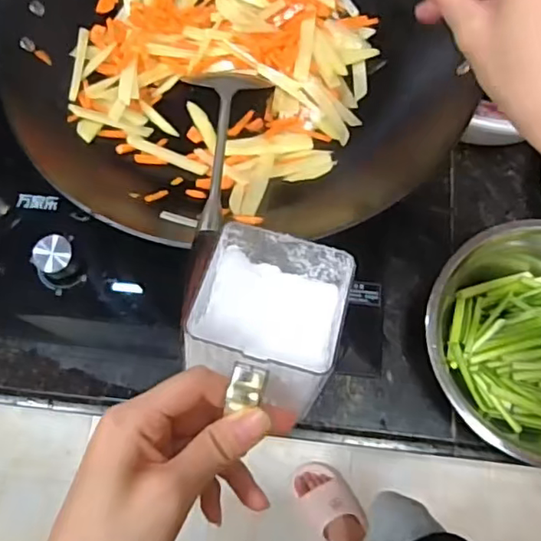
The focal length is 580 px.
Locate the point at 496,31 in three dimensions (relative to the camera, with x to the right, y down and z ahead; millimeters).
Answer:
(102, -109, 258)

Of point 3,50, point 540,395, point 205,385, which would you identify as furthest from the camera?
point 540,395

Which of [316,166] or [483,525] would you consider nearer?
[316,166]

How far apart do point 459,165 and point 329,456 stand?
32.57 inches

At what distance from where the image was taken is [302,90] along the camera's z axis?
55.6cm

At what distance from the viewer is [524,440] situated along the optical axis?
1.763 feet

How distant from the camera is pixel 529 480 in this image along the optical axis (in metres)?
1.221

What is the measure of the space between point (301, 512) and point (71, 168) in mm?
949

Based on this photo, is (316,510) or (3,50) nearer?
(3,50)

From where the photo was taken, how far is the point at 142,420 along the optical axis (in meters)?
0.259

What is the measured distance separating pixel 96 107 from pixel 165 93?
7.1cm

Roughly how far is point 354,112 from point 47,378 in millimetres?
394

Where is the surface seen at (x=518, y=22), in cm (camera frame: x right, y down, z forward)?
(10.9, -10.9, 25.0)

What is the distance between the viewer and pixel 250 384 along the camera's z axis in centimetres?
29.3

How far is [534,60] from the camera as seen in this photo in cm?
25.3

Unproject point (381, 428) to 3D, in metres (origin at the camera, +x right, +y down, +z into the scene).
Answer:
(0.103, 0.146, 0.548)

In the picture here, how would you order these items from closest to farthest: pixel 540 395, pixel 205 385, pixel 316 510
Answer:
pixel 205 385
pixel 540 395
pixel 316 510

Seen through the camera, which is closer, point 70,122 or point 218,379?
point 218,379

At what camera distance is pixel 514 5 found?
0.817 feet

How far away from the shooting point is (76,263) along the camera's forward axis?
0.587 m

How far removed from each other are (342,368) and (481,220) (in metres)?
0.216

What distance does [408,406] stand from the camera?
0.553 meters

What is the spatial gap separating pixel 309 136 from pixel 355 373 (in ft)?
0.766
